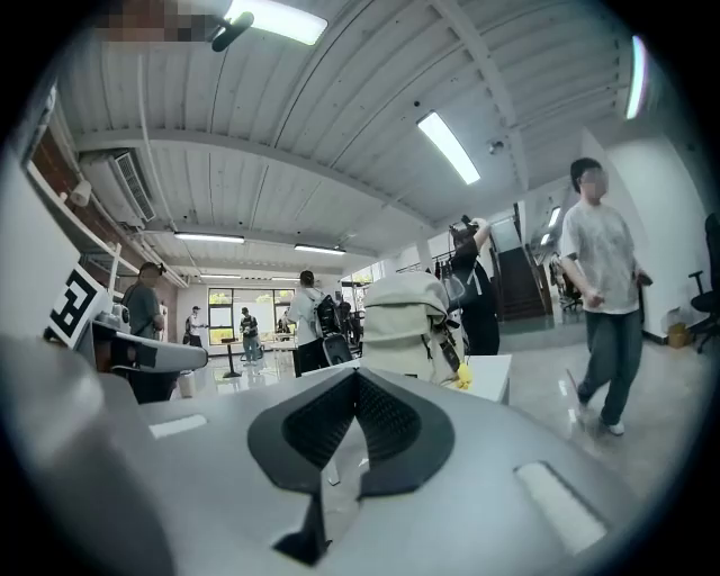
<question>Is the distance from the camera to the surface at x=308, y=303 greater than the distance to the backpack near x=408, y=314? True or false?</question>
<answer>true</answer>
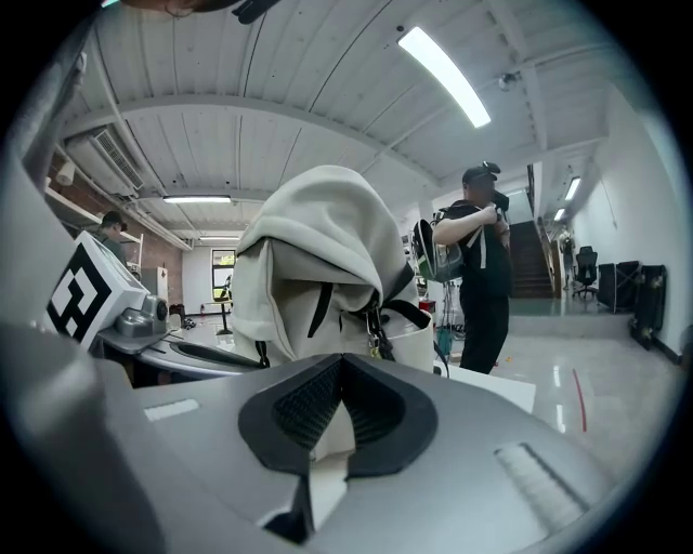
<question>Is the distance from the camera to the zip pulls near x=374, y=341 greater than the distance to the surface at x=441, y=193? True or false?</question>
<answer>false</answer>
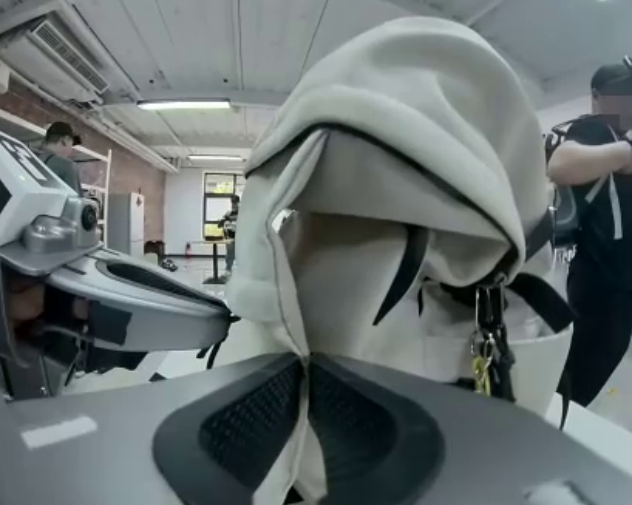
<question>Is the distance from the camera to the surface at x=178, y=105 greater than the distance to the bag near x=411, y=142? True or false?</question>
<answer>true</answer>
